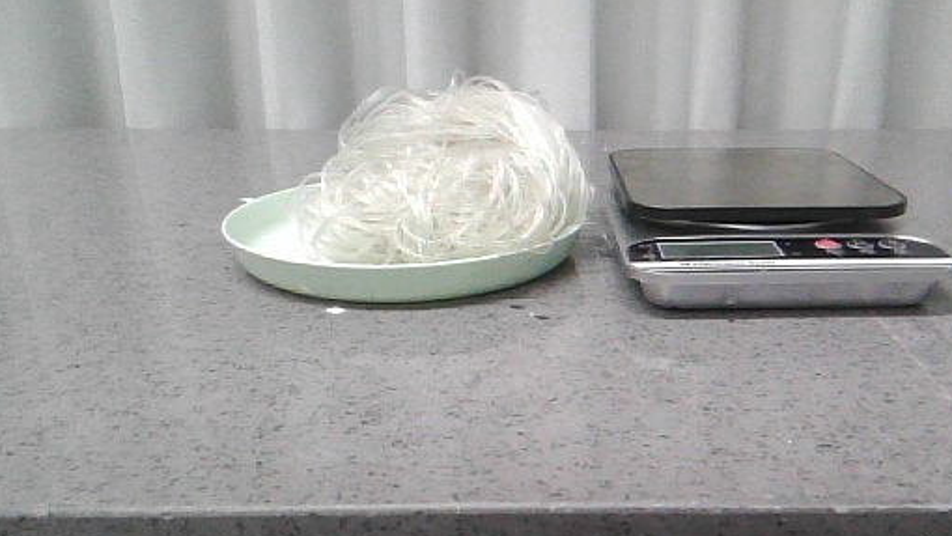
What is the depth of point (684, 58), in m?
0.873
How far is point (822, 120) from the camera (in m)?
0.889
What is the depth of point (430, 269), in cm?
39.7
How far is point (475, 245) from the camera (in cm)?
40.1
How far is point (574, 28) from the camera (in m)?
0.813
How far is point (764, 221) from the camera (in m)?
0.432
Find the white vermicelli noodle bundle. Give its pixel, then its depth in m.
(465, 167), 0.413 m
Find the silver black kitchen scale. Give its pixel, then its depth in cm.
(695, 228), 44.4 cm
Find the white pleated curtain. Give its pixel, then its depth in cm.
(62, 32), 86.1 cm
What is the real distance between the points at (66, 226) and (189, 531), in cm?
75.9
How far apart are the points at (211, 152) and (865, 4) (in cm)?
61.9
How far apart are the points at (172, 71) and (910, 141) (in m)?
0.711
